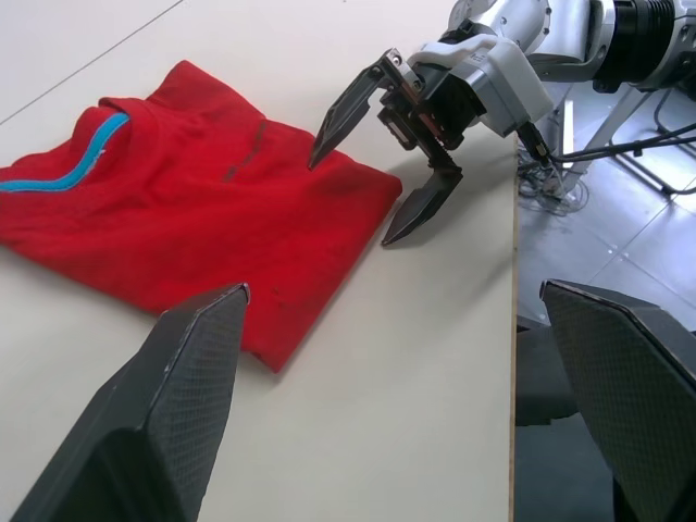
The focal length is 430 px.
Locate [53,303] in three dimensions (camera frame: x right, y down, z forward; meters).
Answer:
(-0.152, 0.023, 0.219)

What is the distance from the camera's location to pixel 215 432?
7.7 centimetres

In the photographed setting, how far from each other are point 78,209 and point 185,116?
10.9 centimetres

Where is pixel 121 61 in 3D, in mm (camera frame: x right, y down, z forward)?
(-195, -170, 365)

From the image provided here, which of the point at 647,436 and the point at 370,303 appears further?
the point at 370,303

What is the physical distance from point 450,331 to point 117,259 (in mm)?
191

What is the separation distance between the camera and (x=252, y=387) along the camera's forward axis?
0.684ft

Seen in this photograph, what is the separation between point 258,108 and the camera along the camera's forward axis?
348 mm

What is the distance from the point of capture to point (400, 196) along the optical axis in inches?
11.88

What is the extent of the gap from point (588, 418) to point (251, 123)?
302 mm

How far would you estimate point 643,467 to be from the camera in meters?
0.067

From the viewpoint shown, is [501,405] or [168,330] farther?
[501,405]

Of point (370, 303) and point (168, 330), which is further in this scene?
point (370, 303)

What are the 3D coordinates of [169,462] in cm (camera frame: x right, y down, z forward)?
(-2.5, 2.9, 6.0)

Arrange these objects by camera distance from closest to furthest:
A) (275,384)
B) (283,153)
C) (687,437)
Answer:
(687,437), (275,384), (283,153)

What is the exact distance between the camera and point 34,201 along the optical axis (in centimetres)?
24.6

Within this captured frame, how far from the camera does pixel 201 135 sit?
30.8cm

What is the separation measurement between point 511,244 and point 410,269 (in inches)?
3.09

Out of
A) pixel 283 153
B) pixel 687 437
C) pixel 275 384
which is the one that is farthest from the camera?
pixel 283 153

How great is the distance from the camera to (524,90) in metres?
0.217

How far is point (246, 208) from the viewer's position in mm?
272

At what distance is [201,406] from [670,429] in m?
0.071

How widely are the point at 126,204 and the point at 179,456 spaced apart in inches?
9.25
